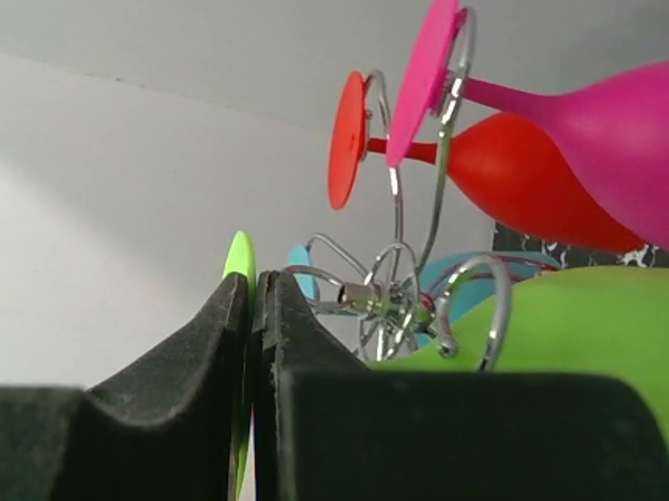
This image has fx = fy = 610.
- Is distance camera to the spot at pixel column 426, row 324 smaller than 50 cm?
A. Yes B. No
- A.
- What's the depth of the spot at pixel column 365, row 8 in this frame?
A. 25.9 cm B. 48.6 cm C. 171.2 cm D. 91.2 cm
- B.
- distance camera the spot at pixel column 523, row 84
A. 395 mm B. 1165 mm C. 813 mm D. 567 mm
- D.
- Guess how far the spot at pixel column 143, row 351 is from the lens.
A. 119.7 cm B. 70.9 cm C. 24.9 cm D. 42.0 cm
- B.
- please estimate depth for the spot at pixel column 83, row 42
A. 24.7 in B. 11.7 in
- A.
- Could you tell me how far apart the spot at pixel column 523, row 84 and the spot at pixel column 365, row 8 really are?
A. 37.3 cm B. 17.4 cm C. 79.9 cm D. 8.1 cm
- B.
